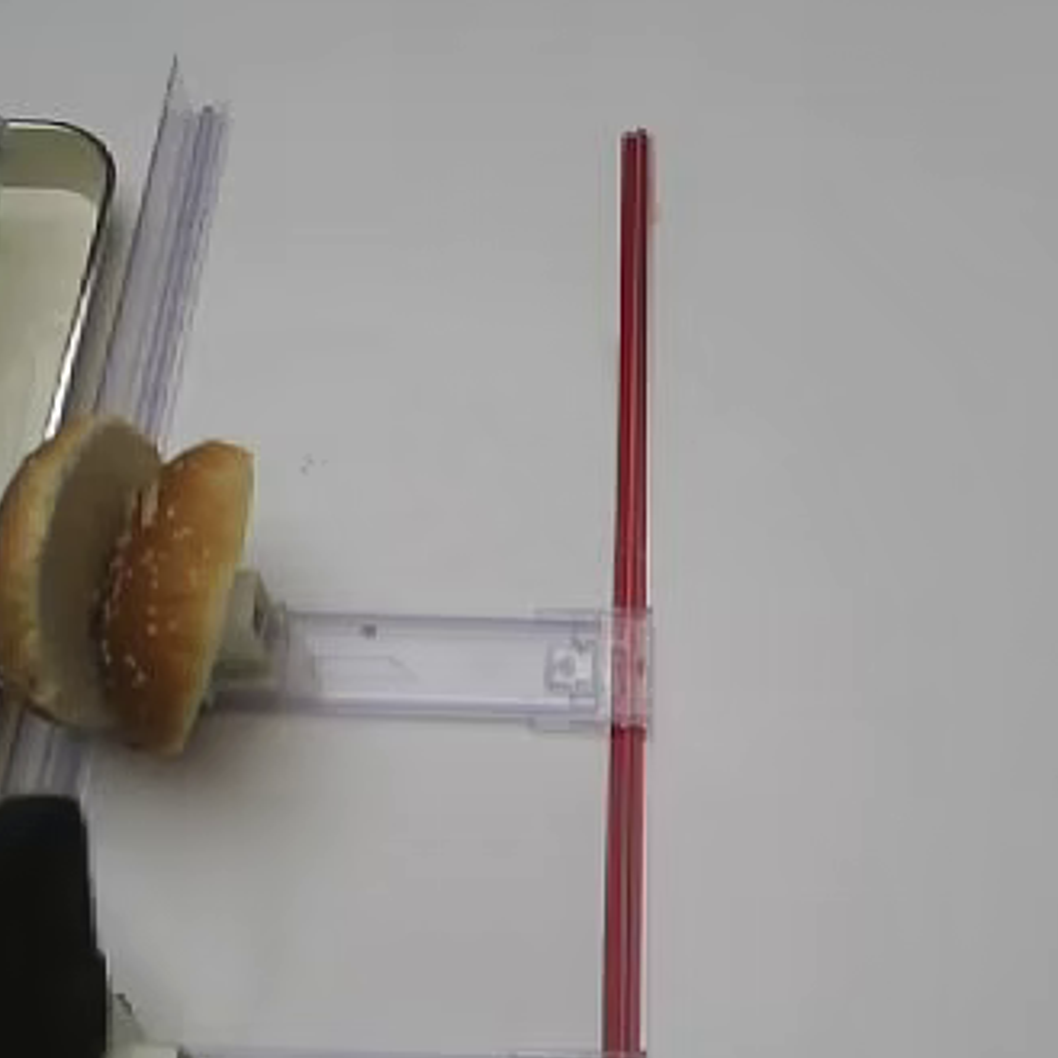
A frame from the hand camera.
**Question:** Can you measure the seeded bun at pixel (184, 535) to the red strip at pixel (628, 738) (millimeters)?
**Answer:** 148

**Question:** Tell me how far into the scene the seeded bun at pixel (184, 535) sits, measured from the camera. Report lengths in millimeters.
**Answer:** 411

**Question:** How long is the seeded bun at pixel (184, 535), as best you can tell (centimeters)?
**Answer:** 8.2

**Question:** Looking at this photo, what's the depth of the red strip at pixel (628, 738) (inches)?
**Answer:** 18.7

